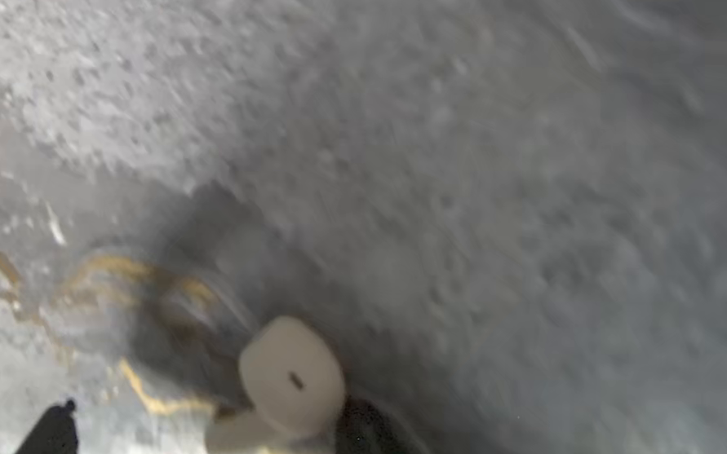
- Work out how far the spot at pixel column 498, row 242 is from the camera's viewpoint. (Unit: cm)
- approx. 10.0 cm
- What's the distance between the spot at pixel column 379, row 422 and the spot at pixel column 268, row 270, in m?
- approx. 0.029 m
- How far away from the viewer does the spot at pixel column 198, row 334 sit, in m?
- approx. 0.106 m
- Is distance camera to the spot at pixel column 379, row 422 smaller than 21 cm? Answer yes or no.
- yes
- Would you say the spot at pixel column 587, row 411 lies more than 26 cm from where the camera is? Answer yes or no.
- no
